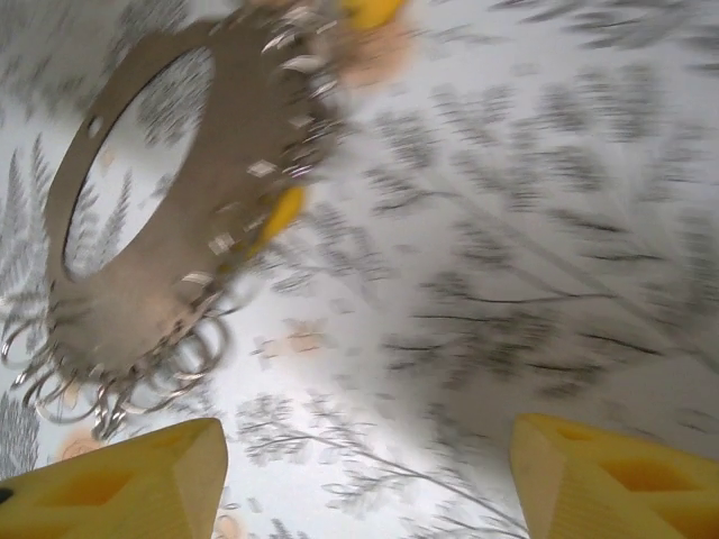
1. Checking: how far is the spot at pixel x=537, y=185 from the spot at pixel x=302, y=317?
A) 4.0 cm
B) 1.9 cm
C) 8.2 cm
C
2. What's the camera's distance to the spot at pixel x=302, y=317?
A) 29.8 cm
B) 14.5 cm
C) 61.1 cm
B
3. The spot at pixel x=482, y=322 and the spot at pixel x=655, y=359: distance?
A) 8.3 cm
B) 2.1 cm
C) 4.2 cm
C
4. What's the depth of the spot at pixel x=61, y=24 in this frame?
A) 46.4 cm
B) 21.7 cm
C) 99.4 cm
B
